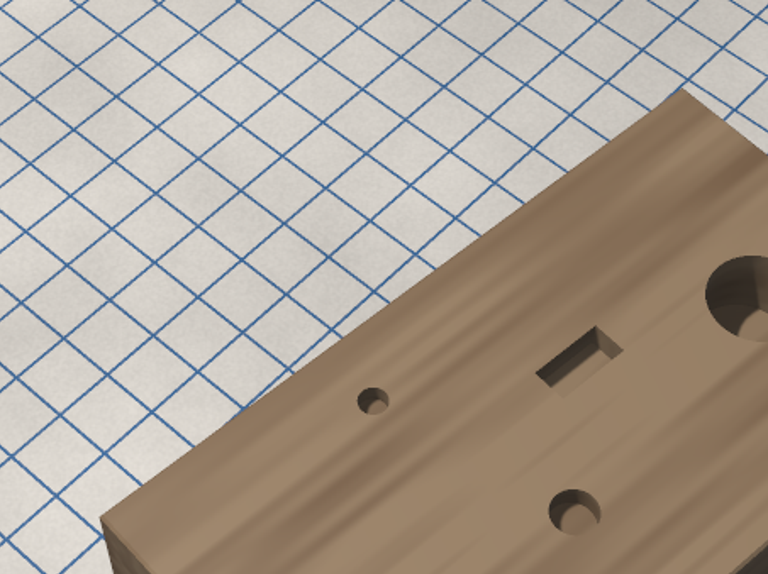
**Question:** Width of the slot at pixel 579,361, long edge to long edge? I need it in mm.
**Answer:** 6 mm

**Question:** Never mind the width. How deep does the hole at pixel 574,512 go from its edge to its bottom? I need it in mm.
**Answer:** 4 mm

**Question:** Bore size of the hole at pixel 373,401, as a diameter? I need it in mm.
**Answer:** 5 mm

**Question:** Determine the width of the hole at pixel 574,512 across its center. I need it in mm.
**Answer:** 8 mm

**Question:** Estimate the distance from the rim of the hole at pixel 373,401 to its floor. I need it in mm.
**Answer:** 3 mm

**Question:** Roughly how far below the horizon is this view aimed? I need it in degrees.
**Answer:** 55 deg

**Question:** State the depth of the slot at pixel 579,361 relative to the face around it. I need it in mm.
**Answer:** 5 mm

